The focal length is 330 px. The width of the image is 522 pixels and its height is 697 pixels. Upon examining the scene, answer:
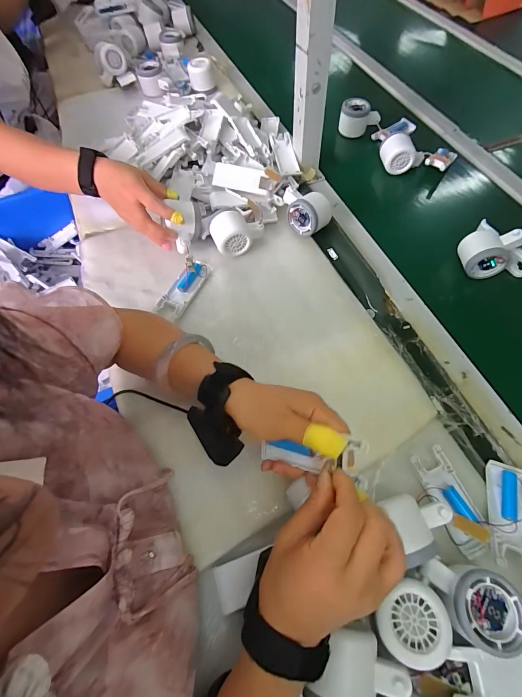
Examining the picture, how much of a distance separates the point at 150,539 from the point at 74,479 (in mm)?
88

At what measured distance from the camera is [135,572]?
0.895ft

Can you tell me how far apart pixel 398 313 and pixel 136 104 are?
2.373ft

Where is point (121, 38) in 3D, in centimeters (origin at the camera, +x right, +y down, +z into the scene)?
(-35.4, -79.4, 82.6)

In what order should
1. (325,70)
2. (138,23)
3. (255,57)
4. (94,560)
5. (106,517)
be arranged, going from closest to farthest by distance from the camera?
(94,560) < (106,517) < (325,70) < (138,23) < (255,57)

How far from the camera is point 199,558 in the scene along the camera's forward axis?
0.34 meters

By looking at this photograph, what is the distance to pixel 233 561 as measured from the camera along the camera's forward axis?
0.34m

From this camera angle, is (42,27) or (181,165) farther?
(42,27)

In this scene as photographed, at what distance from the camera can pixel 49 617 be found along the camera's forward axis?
0.20m

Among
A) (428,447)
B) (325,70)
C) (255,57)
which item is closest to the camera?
(428,447)

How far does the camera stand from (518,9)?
92.3 cm

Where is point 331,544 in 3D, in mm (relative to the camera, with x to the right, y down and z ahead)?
(49, 131, 225)

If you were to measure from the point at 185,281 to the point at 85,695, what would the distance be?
0.42 m

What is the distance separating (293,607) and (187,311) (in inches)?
14.31

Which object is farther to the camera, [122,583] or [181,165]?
[181,165]

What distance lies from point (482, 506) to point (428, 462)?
0.07m

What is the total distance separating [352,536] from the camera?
9.01 inches

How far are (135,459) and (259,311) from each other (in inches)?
9.84

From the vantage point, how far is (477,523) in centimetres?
33.1

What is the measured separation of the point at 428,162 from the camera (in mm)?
593

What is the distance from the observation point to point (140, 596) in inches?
10.48

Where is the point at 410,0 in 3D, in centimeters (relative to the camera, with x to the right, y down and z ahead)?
(50.3, -116.3, 102.3)

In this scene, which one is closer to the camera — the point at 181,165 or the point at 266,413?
the point at 266,413
